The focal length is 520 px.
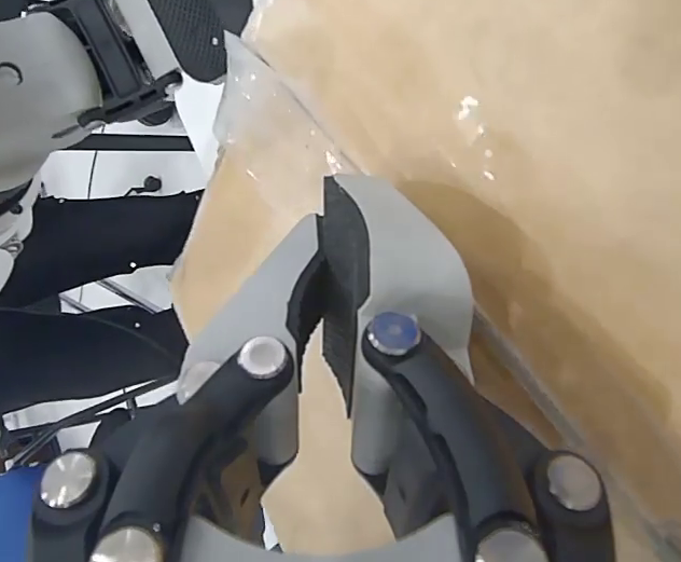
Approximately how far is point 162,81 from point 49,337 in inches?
30.64

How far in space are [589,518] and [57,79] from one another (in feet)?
0.65

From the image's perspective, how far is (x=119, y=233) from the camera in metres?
0.89

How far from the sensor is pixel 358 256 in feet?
0.33

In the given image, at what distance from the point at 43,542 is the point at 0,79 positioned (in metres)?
0.16

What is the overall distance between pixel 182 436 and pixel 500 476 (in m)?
0.04

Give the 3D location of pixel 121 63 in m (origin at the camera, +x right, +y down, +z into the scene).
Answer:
(-0.083, -0.077, 0.183)

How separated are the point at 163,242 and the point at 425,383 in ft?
3.05

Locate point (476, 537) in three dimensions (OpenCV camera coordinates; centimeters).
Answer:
(1.5, 3.0, 6.5)

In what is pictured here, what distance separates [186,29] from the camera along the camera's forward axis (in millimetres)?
176

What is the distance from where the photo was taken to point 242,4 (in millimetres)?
169

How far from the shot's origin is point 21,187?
0.742 ft

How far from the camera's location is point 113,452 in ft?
0.27

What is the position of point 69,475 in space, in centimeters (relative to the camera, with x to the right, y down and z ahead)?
(-3.7, 2.7, 7.5)

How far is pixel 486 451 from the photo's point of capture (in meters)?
0.07

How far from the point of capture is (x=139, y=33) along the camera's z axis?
180 millimetres

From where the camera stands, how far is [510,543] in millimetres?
65

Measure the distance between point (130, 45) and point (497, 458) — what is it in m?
0.19
